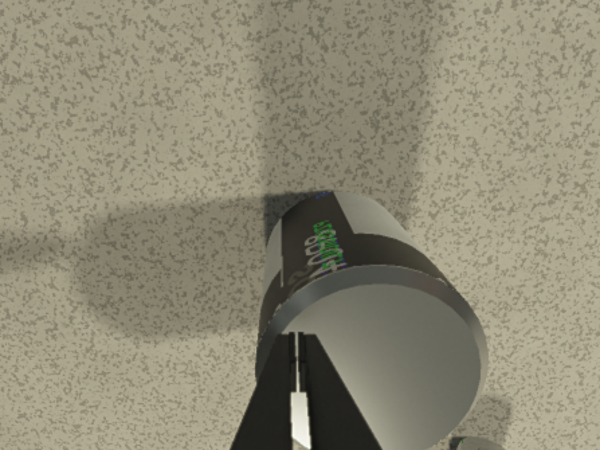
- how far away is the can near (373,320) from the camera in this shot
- It's roughly 13.3 centimetres from the lens.
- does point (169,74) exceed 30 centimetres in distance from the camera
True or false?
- false
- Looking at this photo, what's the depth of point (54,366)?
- About 25.7 centimetres.
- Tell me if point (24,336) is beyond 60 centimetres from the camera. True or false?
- false
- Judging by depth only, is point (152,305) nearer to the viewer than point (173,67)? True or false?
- false
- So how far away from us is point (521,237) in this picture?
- Somewhere near 24.5 centimetres.
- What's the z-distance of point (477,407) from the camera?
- 27.6 centimetres, roughly.
